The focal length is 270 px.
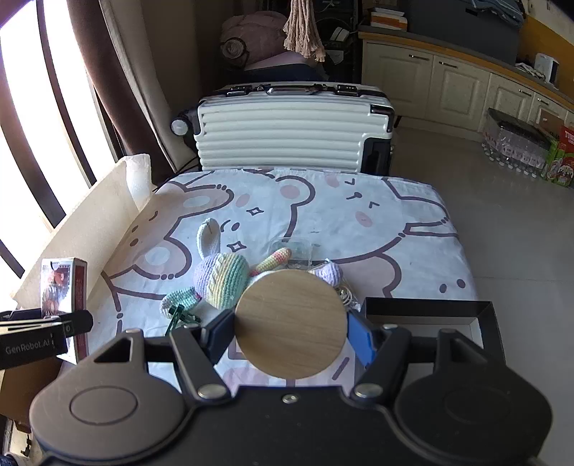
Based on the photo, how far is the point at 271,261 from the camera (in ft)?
1.21

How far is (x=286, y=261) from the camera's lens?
37.2cm

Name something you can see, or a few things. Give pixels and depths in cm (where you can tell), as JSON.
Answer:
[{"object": "card box", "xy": [62, 286]}, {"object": "green clip", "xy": [179, 315], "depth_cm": 32.1}, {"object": "crocheted pastel bunny", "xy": [222, 276]}, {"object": "black box", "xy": [427, 312]}, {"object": "round wooden disc", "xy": [291, 324]}, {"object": "clear packet", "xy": [294, 251]}]

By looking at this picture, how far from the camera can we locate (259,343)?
0.12 m

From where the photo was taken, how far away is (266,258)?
1.220 ft

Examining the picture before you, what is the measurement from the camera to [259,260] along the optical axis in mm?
371

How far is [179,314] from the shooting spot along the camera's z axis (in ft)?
1.05
